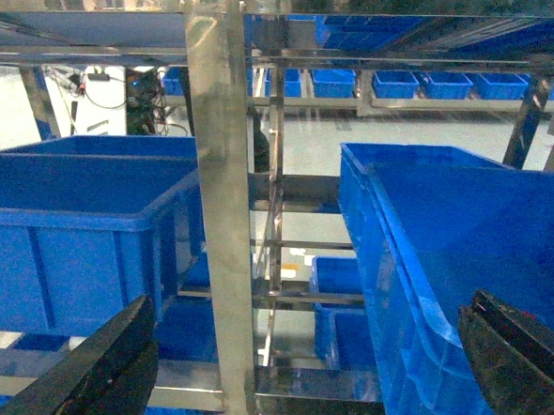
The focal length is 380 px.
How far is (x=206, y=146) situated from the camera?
278 millimetres

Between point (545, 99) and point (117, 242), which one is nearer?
point (117, 242)

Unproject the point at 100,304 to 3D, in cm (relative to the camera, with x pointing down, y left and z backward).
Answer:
(11.9, 21.6, -46.3)

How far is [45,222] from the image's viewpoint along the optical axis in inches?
16.62

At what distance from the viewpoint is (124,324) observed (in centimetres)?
8.3

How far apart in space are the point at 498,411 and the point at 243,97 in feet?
0.74

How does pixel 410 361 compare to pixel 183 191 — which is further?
pixel 183 191

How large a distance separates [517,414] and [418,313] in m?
0.22

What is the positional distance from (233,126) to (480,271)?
0.55 meters

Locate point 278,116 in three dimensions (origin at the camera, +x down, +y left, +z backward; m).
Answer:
(-0.237, -0.003, -1.000)

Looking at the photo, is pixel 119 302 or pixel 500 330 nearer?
pixel 500 330

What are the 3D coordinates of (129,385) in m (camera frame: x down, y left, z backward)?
(0.040, 0.033, -0.085)

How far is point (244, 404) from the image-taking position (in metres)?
0.42

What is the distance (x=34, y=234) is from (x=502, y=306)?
482mm

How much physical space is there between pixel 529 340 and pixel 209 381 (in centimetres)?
41.4

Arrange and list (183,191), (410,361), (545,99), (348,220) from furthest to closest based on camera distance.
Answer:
(545,99) → (348,220) → (183,191) → (410,361)

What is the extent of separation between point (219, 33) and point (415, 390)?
31.1 centimetres

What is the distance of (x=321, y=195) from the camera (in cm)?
113.4

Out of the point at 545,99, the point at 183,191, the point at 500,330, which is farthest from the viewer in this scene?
the point at 545,99

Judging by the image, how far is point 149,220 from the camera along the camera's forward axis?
0.43 meters

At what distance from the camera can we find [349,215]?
2.469 feet

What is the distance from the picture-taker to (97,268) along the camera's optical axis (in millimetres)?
444

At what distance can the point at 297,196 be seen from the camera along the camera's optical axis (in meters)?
1.14
